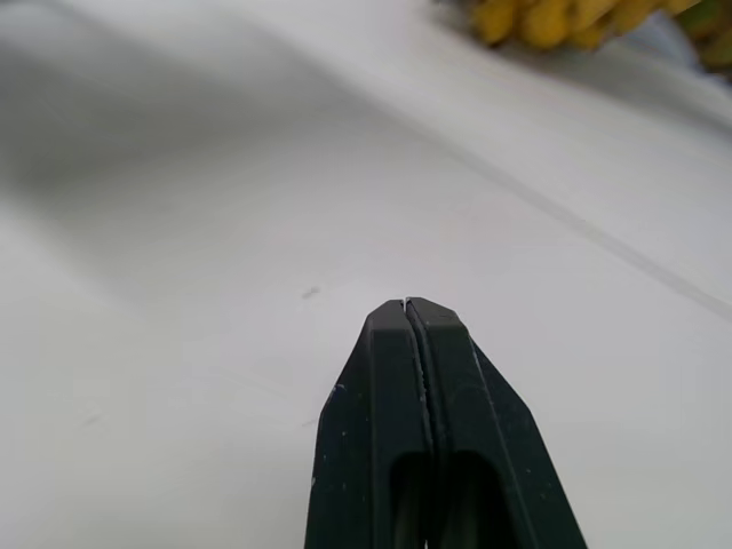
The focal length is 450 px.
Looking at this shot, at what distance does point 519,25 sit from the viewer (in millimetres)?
332

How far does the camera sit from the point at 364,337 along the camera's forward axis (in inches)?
3.04

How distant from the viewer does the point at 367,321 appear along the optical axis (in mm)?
80

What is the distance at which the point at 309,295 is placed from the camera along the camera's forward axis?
150 mm

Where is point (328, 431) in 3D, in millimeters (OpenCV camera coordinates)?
(-5, 22, 62)

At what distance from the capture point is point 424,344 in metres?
0.07

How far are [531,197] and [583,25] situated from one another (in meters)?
0.17

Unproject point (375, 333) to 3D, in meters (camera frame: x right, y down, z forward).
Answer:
(0.002, 0.010, 0.074)

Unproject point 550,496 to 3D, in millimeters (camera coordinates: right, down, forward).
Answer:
(23, 28, 55)

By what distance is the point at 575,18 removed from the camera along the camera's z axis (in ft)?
1.04

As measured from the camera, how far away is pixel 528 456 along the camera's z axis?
5.9cm

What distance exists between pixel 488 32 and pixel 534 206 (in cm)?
17.4

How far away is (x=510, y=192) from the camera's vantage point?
0.24 meters

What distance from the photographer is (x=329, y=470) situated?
5.7cm
